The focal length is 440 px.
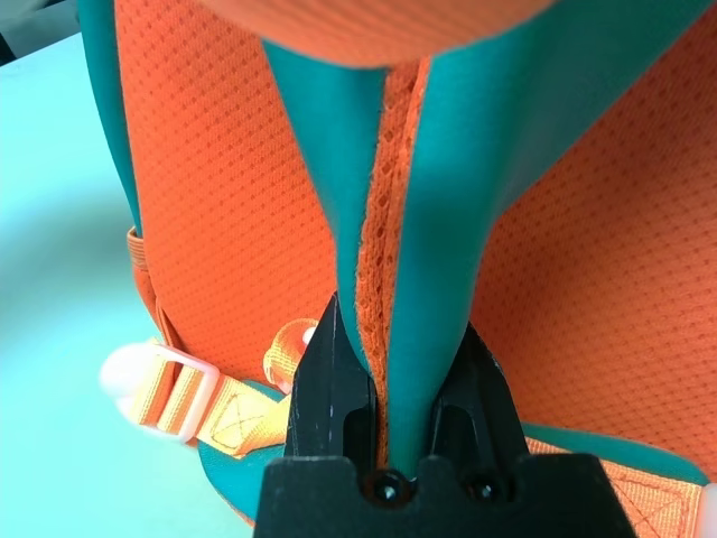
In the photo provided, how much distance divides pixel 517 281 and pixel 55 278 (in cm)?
30.4

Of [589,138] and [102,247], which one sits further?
[102,247]

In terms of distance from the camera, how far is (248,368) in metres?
0.16

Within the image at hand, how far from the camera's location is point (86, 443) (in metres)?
0.21

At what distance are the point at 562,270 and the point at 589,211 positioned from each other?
16mm

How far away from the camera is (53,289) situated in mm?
288

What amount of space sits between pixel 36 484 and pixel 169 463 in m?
0.06

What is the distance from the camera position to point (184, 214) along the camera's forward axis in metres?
0.13

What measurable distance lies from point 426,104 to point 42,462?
246mm

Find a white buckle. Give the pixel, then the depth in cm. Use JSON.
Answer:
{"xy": [150, 374], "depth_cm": 16.2}

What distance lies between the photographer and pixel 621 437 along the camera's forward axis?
0.414ft

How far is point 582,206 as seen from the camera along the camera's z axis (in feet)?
0.34

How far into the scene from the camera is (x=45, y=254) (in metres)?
0.31

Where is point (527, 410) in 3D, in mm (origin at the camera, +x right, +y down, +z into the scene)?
(51, 42, 129)

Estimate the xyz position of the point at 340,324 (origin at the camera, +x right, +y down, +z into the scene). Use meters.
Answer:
(-0.003, 0.012, 0.098)

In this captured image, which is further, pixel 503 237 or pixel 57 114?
pixel 57 114

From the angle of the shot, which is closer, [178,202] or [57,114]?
[178,202]

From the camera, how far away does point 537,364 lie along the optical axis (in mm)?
123
